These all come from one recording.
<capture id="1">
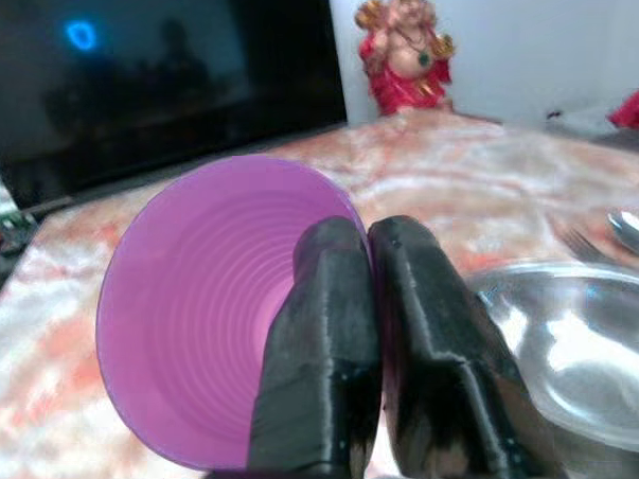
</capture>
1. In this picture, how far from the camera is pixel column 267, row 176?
I'd estimate 124mm.
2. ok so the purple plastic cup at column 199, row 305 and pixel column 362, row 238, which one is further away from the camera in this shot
That would be the purple plastic cup at column 199, row 305.
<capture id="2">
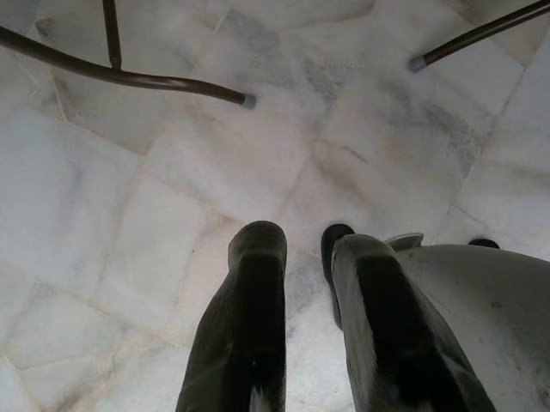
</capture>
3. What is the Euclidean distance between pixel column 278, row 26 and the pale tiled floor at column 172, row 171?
Best guess: 339mm.
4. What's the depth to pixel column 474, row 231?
The camera is 630mm from pixel column 474, row 231.
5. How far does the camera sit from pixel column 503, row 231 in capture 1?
Roughly 461mm from the viewpoint.
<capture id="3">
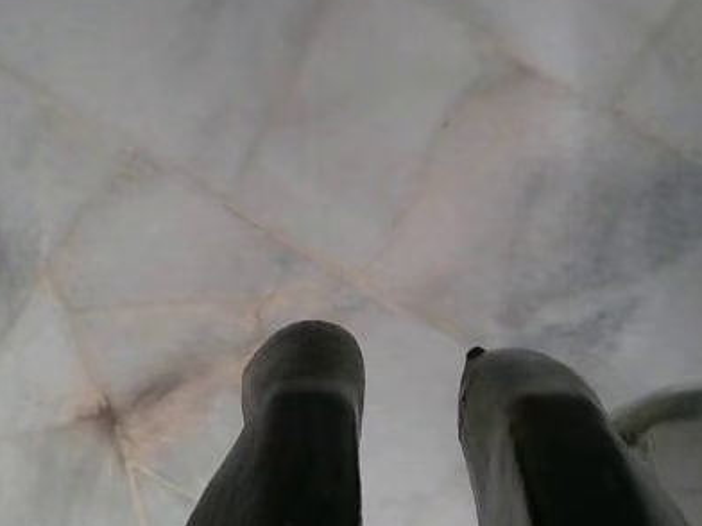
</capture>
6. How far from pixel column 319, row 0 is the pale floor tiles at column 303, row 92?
89mm or so.
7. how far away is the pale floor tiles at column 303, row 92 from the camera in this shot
It's about 676mm away.
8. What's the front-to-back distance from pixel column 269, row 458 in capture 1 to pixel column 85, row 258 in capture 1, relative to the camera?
Estimated 558mm.
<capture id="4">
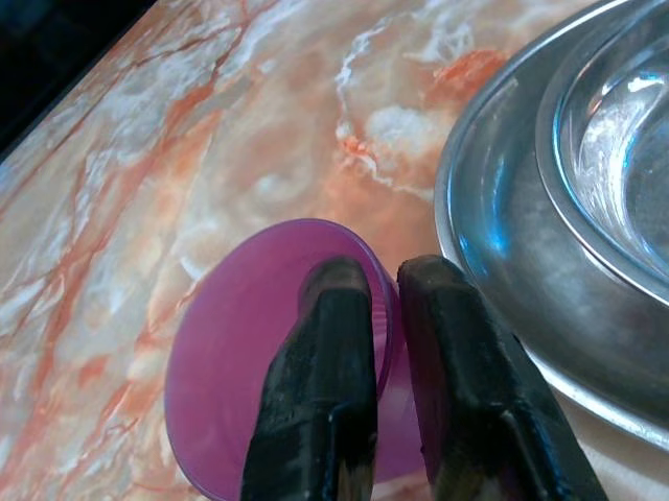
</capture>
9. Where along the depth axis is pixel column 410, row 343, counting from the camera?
I'd estimate 86mm.
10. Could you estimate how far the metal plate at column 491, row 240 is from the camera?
The depth is 161mm.
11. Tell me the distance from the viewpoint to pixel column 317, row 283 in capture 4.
I'd estimate 85mm.
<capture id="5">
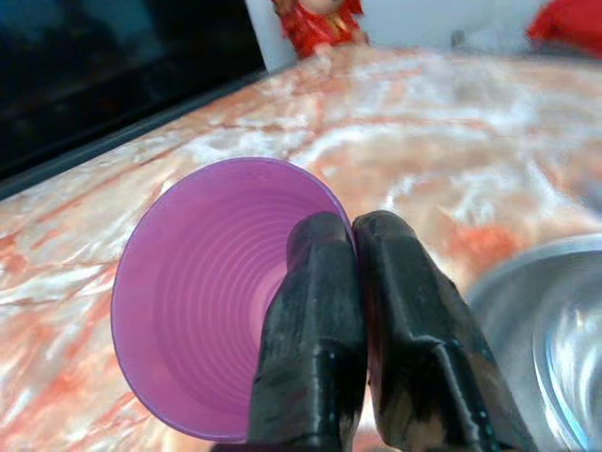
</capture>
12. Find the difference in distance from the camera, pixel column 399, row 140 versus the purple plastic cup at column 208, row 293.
Roughly 274mm.
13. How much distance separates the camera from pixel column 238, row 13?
The depth is 1003mm.
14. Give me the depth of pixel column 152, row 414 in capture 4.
It's about 212mm away.
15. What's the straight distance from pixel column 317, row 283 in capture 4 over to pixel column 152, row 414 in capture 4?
The distance is about 174mm.
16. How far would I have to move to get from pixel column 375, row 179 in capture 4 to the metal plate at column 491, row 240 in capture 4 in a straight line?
Estimated: 81mm.
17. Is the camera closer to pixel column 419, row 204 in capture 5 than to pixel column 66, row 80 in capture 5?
Yes.
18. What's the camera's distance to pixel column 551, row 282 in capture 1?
Maybe 291mm.
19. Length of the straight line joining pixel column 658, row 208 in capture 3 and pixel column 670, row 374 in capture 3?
Close to 146mm.
